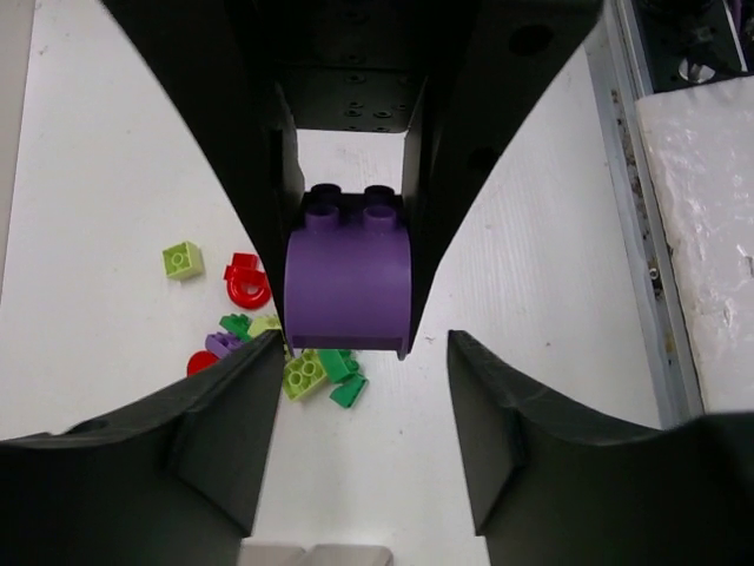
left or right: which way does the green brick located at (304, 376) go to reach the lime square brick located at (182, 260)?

Left.

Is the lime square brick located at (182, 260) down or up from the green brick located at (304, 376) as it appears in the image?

Up.

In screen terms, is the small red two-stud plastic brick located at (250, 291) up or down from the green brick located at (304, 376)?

Up.

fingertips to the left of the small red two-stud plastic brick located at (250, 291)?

No.

